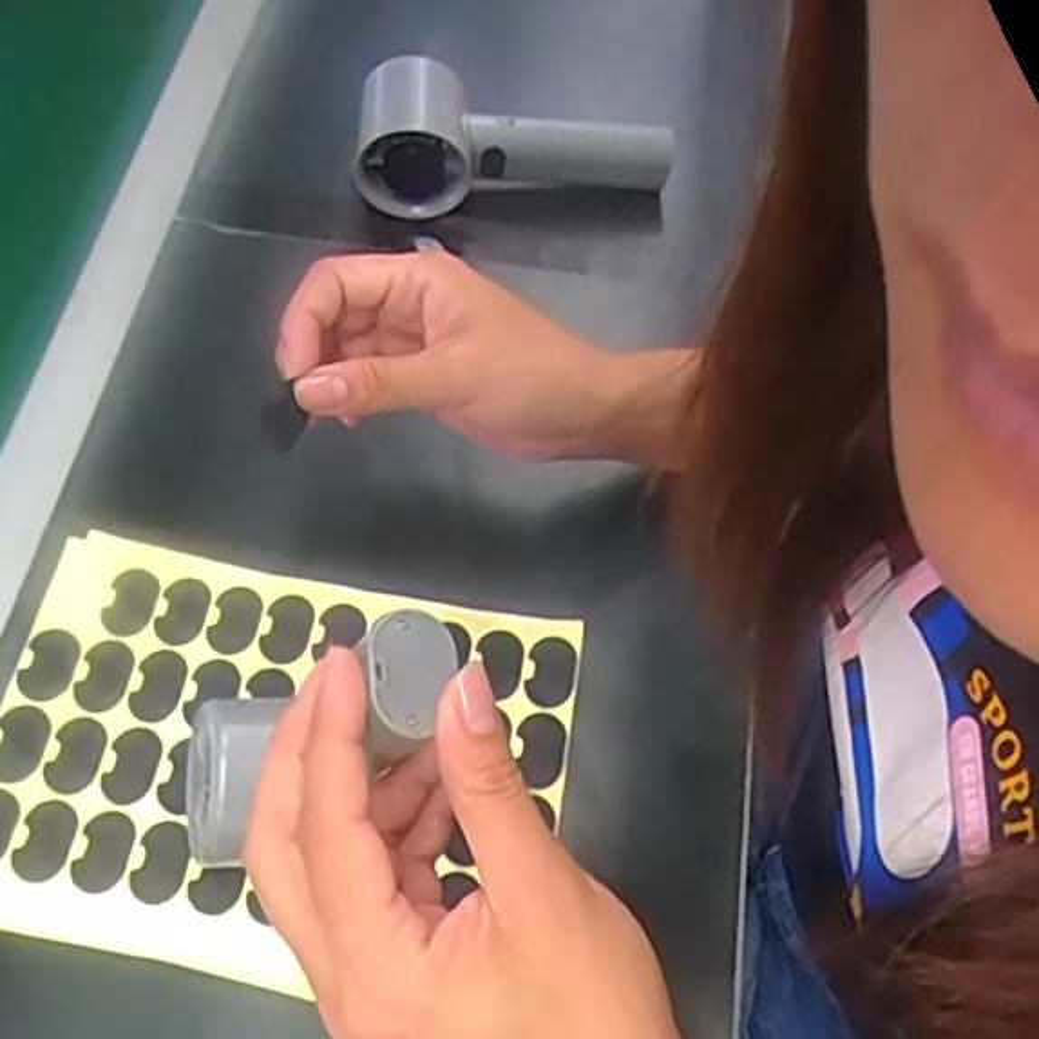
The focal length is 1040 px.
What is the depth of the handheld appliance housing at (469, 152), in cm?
53.5
